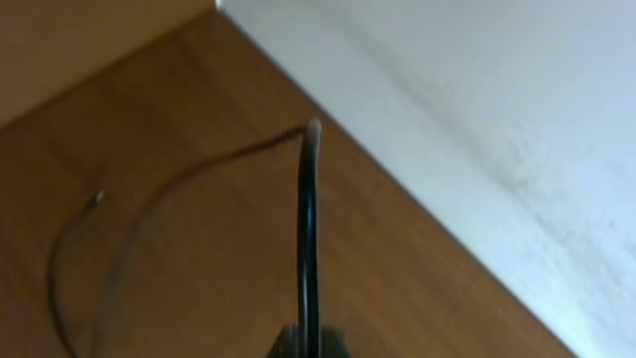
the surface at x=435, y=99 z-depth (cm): 44
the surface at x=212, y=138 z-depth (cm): 52
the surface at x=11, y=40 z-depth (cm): 41
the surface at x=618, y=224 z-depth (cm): 38
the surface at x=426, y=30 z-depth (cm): 40
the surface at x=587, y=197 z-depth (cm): 38
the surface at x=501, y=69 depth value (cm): 37
